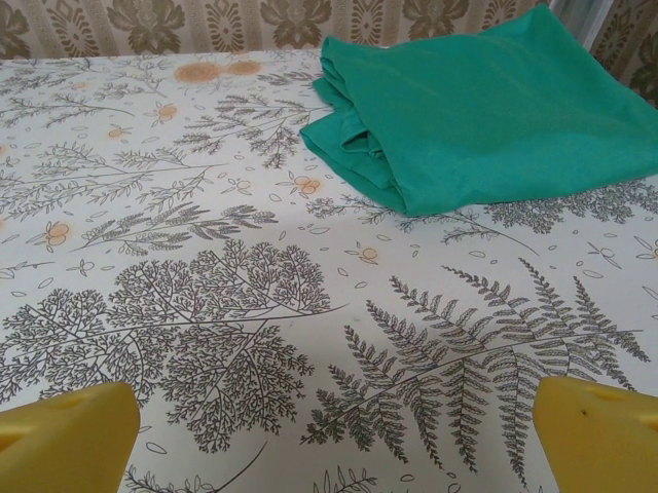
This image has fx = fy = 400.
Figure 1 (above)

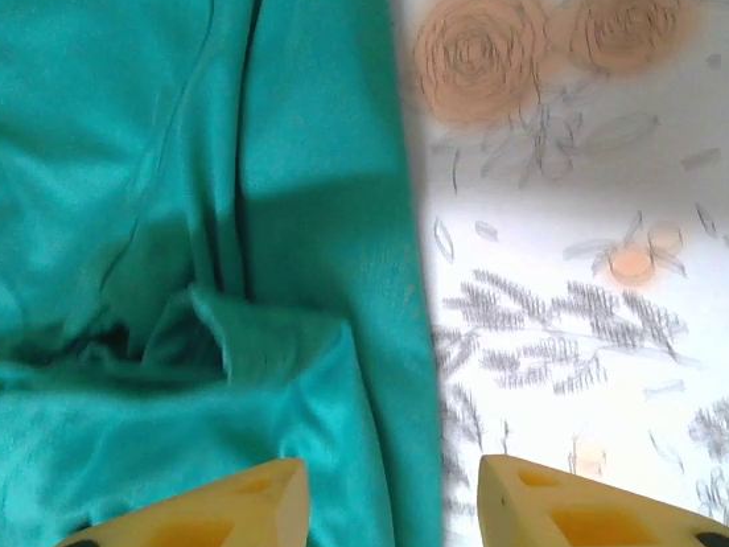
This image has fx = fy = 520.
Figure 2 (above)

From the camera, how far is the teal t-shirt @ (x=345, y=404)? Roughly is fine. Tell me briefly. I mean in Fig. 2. About 158 millimetres from the camera.
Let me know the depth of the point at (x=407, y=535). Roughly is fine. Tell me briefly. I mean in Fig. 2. Depth: 168 millimetres.
